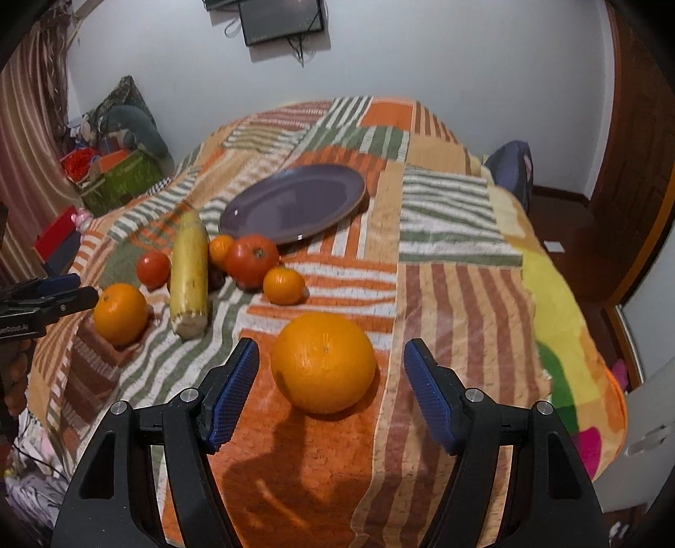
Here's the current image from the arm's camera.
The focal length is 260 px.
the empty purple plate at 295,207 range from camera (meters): 0.323
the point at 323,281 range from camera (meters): 0.229
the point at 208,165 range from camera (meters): 0.461
